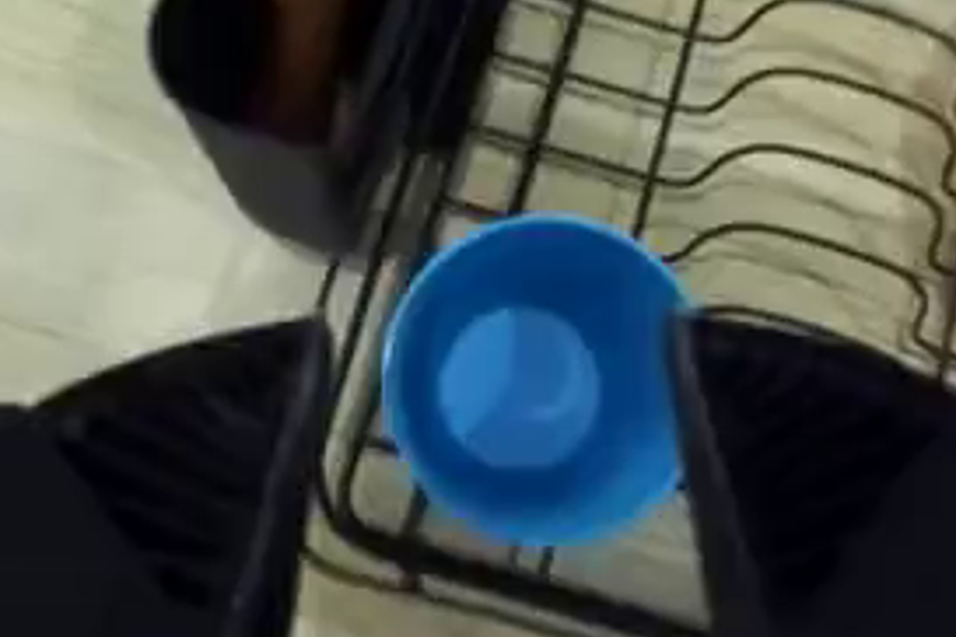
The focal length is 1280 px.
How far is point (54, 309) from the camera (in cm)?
40.3
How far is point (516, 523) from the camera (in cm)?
34.1
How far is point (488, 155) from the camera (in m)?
0.434
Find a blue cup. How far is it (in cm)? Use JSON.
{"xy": [523, 369], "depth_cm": 40.1}
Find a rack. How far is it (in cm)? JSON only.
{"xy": [789, 29], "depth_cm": 46.1}
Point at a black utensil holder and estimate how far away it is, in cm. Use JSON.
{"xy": [299, 183], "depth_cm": 31.8}
